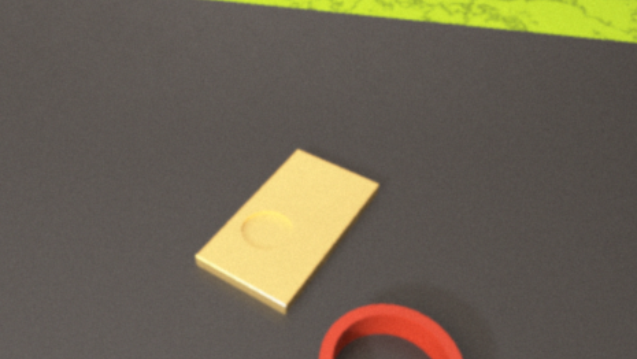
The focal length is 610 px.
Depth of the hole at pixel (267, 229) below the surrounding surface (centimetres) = 0.3
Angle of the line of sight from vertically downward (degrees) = 46
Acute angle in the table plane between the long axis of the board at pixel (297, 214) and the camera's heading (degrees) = 28
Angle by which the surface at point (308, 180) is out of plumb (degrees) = 90
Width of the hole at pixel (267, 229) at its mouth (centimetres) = 4.1
